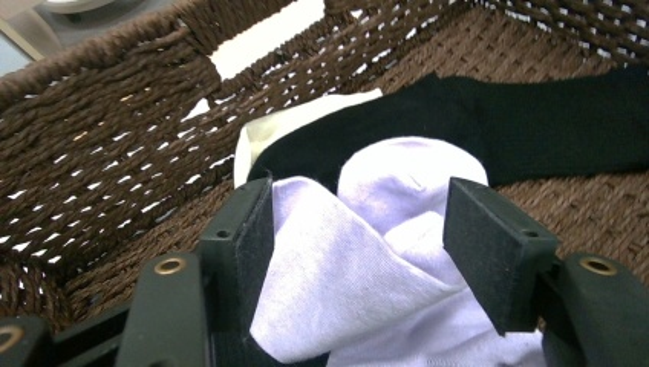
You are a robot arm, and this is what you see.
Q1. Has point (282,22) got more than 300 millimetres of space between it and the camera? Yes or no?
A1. No.

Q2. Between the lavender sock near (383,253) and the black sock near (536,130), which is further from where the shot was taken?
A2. The black sock.

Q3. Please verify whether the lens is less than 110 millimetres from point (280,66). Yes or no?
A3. No.

